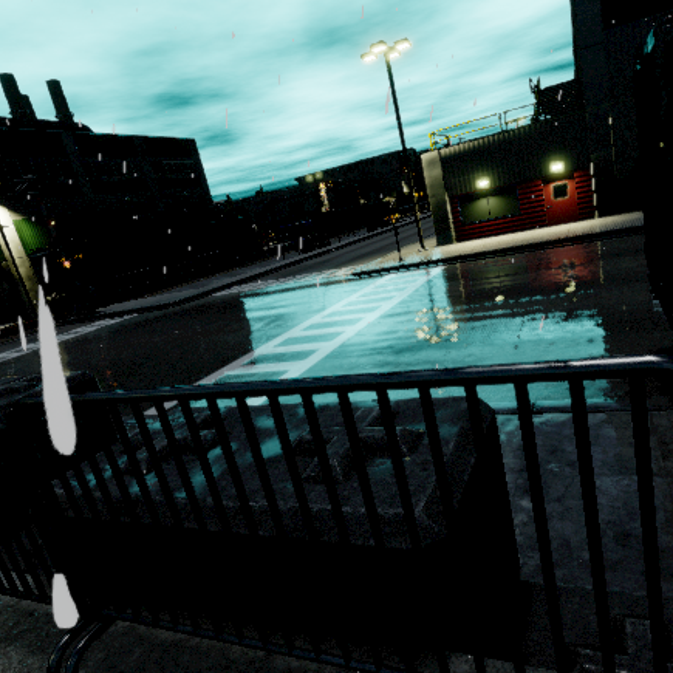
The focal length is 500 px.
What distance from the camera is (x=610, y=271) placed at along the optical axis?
13.0 meters

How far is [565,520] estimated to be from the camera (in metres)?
3.87

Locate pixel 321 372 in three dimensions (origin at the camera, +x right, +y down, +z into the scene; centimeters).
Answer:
(-29, 75, 1040)

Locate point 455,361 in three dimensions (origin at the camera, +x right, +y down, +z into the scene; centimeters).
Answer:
(223, 46, 902)

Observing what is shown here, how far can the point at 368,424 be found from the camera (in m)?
2.06

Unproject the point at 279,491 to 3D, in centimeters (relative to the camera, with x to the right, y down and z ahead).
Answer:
(-20, 56, 181)

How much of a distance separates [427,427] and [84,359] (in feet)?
66.3

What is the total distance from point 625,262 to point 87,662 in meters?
15.4

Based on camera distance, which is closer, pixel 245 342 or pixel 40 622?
pixel 40 622

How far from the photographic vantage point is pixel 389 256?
91.5 ft

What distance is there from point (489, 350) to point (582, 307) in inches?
115

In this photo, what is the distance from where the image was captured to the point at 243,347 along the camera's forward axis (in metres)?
14.6

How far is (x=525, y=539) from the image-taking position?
12.5 feet

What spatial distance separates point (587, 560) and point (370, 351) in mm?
7725

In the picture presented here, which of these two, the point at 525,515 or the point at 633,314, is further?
the point at 633,314

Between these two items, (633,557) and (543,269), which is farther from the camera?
(543,269)

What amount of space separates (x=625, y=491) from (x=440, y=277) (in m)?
14.9

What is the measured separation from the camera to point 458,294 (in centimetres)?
1468

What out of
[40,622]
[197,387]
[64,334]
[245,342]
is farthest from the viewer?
[64,334]

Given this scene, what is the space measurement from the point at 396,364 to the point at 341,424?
7.53 m

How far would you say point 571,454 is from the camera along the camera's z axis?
4.74 metres

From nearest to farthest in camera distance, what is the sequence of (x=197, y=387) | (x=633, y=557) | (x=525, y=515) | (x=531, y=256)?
(x=197, y=387) → (x=633, y=557) → (x=525, y=515) → (x=531, y=256)

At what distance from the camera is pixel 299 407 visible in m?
2.59
